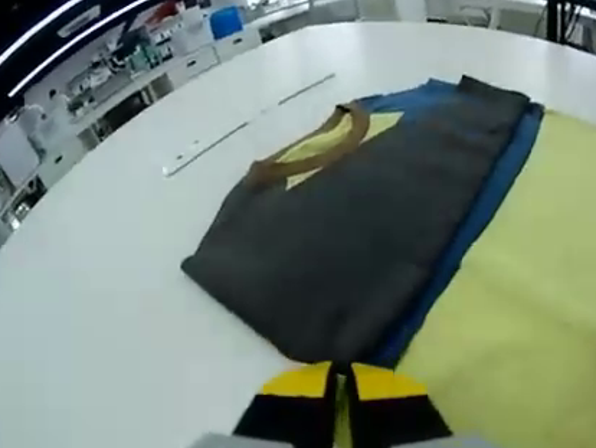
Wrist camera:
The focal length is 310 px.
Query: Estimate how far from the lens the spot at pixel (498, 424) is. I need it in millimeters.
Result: 88 mm
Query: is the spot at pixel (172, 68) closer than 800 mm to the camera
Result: No
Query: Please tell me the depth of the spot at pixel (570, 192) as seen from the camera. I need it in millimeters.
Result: 153 mm
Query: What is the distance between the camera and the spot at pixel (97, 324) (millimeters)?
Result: 217 mm
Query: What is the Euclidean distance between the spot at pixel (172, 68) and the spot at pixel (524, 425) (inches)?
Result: 96.4 in
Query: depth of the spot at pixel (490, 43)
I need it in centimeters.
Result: 42.5 cm
